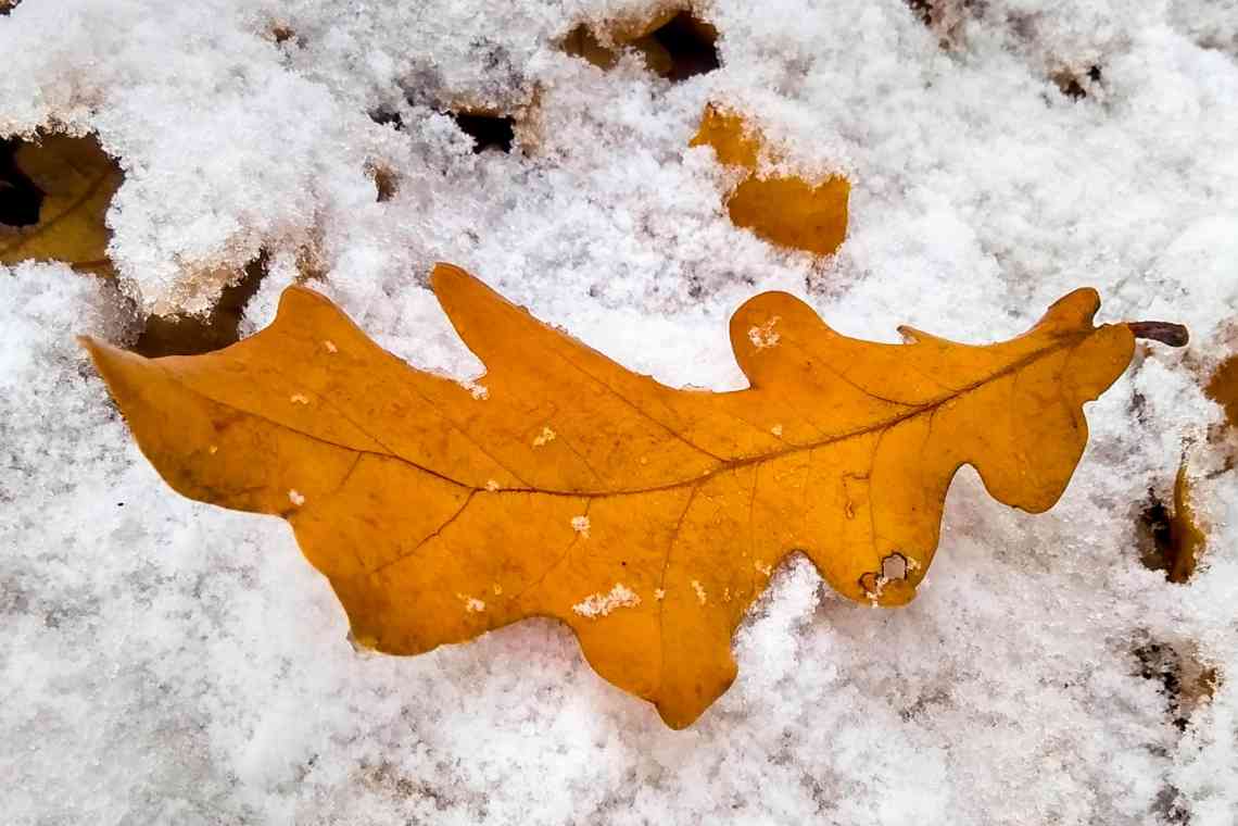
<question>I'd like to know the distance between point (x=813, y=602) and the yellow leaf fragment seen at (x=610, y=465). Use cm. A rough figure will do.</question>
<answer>4</answer>
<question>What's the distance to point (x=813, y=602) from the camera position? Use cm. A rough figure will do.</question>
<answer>19</answer>
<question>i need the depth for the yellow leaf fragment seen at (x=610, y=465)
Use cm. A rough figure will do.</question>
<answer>18</answer>
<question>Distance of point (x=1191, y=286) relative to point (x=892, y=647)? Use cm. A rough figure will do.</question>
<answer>8</answer>
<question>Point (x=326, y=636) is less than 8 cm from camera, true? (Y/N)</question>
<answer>N</answer>
